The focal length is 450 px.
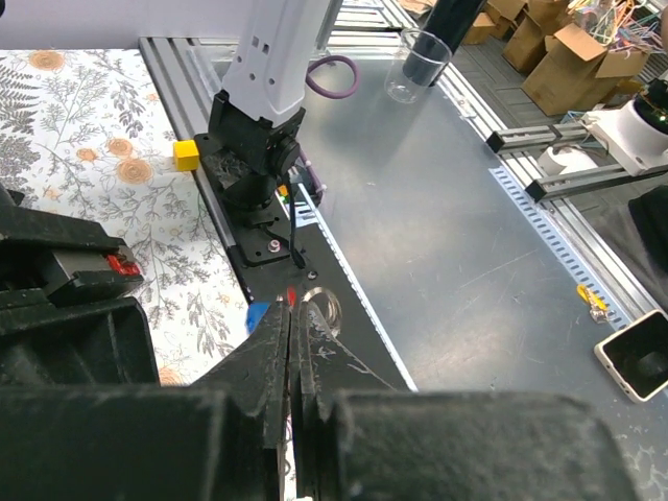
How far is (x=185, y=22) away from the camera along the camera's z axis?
2.177 ft

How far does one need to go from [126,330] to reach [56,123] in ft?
1.549

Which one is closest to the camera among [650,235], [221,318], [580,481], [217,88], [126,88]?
[580,481]

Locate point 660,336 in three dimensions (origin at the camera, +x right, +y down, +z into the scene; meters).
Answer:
(0.445, 0.118, 0.640)

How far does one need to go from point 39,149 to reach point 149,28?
0.276m

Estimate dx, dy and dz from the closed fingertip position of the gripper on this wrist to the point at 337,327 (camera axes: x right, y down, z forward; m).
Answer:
(0.016, 0.062, 0.332)

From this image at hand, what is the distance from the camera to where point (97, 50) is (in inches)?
23.63

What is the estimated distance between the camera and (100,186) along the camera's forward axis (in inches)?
18.94

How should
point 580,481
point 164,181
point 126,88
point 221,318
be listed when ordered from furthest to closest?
point 126,88 → point 164,181 → point 221,318 → point 580,481

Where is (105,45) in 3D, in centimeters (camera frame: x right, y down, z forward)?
(-33.1, -29.8, 62.7)

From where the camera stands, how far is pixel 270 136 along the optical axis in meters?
0.401

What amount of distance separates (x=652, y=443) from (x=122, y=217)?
0.658 m

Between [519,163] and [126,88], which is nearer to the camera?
[126,88]

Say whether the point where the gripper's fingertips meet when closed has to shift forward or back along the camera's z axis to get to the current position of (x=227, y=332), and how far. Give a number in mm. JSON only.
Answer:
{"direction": "forward", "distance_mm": 289}

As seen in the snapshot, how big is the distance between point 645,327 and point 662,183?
19.74 inches

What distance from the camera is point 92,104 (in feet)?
1.780

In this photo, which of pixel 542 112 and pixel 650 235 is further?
pixel 542 112

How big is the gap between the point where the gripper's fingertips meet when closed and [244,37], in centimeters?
28.4

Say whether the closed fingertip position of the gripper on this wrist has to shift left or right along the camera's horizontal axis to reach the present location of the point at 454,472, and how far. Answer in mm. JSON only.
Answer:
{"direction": "right", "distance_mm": 21}

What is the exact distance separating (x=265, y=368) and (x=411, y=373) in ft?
1.382

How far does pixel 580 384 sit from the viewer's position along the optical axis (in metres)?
0.556

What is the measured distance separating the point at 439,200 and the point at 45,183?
50.4 cm

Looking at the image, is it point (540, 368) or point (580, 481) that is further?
point (540, 368)

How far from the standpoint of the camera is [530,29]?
2939mm

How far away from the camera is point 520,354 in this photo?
1.802 ft

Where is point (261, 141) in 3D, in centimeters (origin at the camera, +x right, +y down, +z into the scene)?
(-6.7, -9.9, 40.5)

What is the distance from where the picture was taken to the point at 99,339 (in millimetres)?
135
